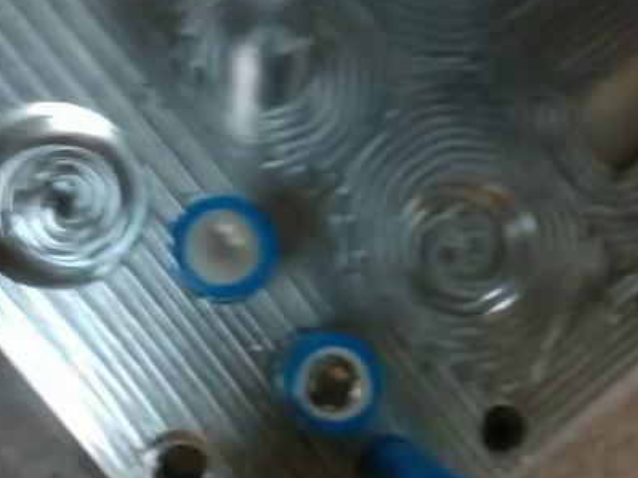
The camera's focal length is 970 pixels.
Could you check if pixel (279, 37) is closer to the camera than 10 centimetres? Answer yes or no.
no
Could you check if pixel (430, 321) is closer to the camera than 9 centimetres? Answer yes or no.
no
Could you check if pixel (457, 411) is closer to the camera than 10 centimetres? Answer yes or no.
no
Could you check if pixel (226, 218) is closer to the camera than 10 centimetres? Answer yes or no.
no
